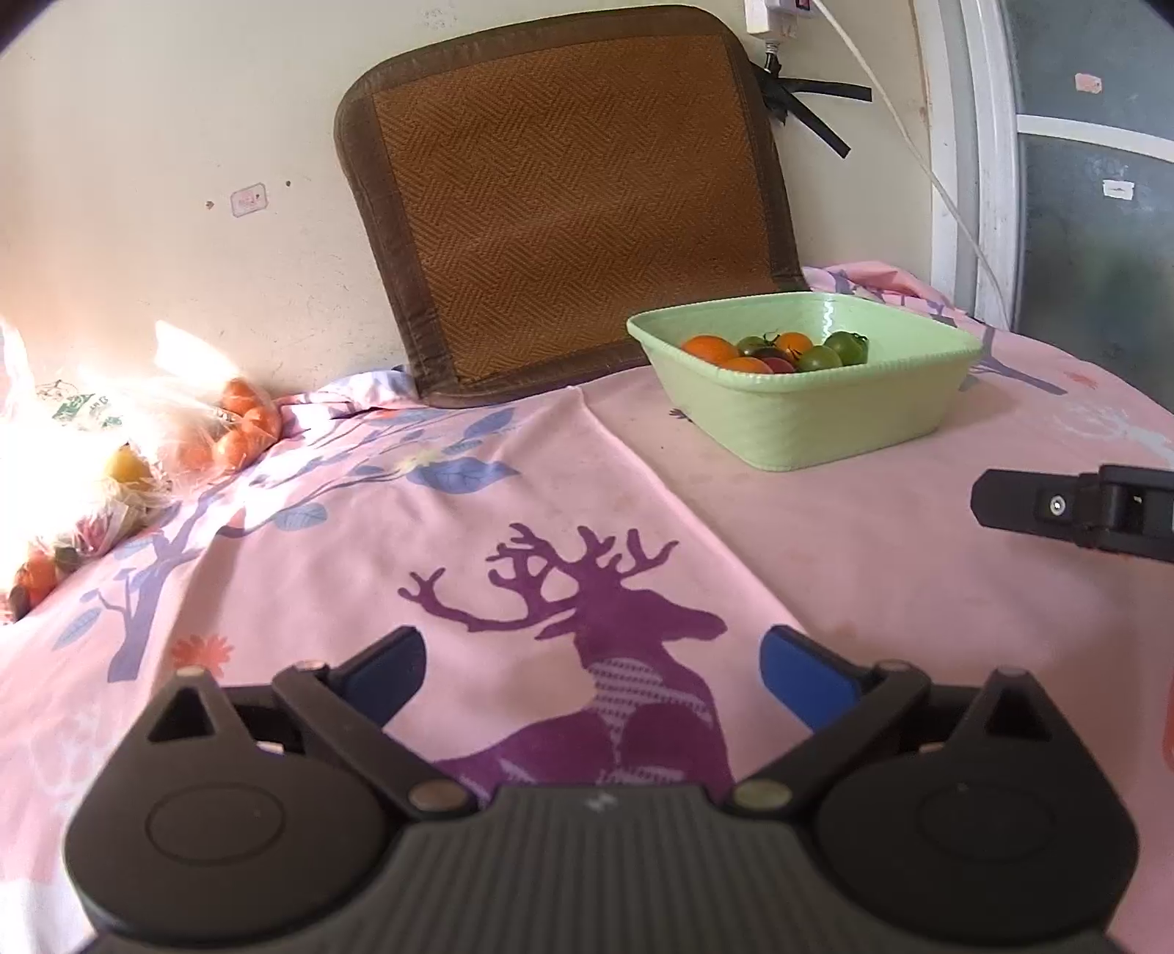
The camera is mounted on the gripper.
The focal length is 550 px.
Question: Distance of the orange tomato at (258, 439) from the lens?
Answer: 38.4cm

